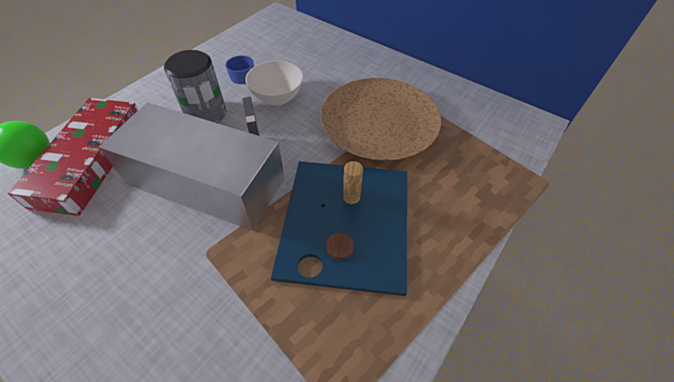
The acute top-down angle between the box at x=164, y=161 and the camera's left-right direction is 22 deg.
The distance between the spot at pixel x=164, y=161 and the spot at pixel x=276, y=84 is 0.301 meters.
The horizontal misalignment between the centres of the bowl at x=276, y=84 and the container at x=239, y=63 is 0.100 meters.
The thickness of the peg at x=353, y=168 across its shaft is 0.025 meters.
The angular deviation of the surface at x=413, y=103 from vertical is 66 deg.
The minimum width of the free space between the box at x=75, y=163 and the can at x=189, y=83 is 0.072 meters.
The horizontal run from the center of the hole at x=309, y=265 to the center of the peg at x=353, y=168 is 0.125 meters.
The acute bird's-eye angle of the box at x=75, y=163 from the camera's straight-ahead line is 7 deg.
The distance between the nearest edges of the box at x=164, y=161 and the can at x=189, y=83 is 0.045 meters.
